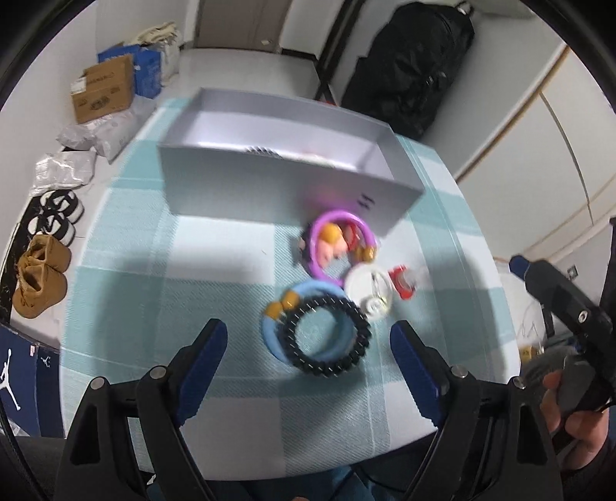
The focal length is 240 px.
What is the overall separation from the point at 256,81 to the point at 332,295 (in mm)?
1574

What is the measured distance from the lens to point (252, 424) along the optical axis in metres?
0.11

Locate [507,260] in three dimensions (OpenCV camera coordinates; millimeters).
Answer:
(959, -10, 837)

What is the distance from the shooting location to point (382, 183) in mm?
145

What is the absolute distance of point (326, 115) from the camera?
18.7cm

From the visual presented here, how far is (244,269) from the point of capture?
0.15 m

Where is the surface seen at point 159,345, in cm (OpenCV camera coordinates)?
(-8.6, 4.8, 11.3)

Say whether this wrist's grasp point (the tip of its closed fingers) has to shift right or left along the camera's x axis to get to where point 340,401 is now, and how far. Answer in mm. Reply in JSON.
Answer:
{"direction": "right", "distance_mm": 21}

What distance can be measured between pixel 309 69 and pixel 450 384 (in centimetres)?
225.0

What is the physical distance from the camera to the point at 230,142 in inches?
7.89

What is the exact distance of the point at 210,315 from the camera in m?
0.13

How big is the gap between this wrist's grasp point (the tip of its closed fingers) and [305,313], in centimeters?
1.9

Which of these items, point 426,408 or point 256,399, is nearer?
point 426,408

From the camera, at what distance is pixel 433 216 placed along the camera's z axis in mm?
247

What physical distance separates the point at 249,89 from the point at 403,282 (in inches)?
55.61

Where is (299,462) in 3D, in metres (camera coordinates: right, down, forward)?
(-0.004, 0.116, 0.102)

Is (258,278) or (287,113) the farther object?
(287,113)

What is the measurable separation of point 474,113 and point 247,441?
0.58 metres

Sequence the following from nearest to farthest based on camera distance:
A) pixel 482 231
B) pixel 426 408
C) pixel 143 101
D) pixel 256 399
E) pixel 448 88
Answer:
pixel 426 408 < pixel 256 399 < pixel 448 88 < pixel 482 231 < pixel 143 101

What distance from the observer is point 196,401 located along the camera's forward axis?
0.07 metres

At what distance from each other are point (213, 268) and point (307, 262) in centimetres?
6.3

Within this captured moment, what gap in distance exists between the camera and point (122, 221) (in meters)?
0.14

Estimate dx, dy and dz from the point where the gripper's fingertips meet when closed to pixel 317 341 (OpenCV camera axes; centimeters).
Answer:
(0.6, 1.5, 1.3)

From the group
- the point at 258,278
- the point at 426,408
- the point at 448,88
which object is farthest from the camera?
the point at 448,88

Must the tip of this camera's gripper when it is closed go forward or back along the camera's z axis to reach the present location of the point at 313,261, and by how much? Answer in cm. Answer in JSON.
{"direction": "forward", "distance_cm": 2.4}

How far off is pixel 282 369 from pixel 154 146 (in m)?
0.23

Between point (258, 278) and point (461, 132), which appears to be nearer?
point (258, 278)
